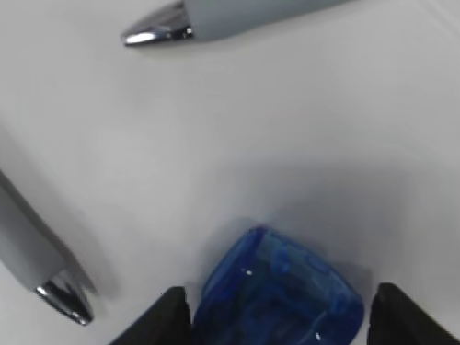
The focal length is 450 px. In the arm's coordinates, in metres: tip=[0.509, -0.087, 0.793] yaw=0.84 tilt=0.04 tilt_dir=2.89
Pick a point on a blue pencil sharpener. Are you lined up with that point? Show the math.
Blue pencil sharpener: pixel (275, 317)
Spot straight below the gripper: (277, 297)
Error right in the picture ≈ 0.000 m
Error up in the picture ≈ 0.001 m
Picture right, in the arm's axes = (cos(yaw), sin(yaw)) = (cos(0.84), sin(0.84)) = (0.667, 0.745)
Picture up, in the arm's axes = (-sin(yaw), cos(yaw)) = (-0.745, 0.667)
Move = error right × picture right + error up × picture up = 0.000 × (0.667, 0.745) + 0.001 × (-0.745, 0.667) = (-0.001, 0.001) m
Goal = tip + move = (0.509, -0.087) + (-0.001, 0.001) = (0.508, -0.086) m
Length of the move = √((-0.001)² + 0.001²) = 0.001 m
Lined up (within 0.02 m)? 0.001 < 0.02, so yes
